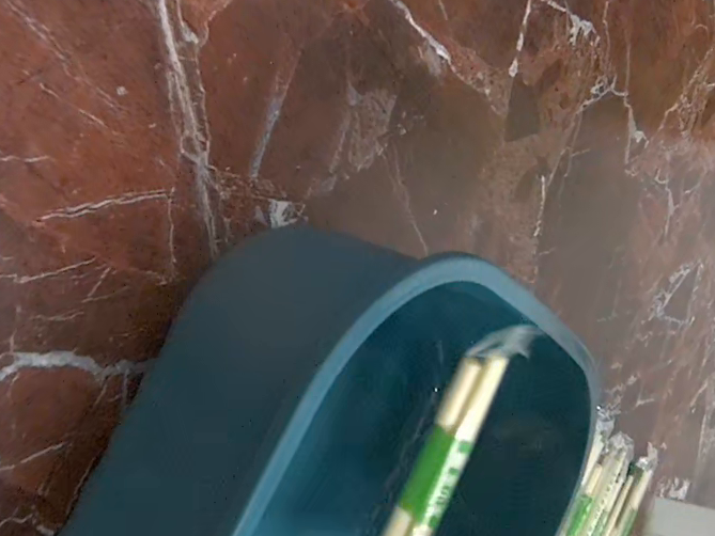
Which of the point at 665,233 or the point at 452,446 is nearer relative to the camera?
the point at 452,446

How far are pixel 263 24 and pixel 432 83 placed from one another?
0.256 ft

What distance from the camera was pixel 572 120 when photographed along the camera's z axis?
0.32 m

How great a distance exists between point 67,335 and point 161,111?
0.190 ft

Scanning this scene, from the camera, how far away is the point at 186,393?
17.4cm

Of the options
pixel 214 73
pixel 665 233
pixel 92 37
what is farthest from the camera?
pixel 665 233

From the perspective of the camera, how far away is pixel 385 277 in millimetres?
164

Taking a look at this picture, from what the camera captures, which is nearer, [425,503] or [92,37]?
[92,37]

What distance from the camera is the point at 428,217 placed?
0.27 meters

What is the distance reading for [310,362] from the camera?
0.510 ft

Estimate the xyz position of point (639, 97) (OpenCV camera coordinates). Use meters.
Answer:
(0.137, -0.080, 0.362)

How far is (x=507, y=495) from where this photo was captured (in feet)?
0.92

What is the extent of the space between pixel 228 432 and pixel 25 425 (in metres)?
0.06

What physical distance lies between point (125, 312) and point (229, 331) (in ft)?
0.10

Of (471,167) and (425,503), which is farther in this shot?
(471,167)

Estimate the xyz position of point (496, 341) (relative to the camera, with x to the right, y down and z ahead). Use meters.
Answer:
(0.040, 0.019, 0.219)

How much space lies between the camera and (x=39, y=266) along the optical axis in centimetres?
16.4

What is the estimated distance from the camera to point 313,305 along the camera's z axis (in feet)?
0.54

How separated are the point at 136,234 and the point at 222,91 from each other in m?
0.04

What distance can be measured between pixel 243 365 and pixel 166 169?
52 mm

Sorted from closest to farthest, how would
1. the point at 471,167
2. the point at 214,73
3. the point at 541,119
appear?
the point at 214,73 → the point at 471,167 → the point at 541,119

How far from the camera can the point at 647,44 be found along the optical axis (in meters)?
0.35

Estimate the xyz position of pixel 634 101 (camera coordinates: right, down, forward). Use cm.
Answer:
(13.4, -7.8, 36.1)
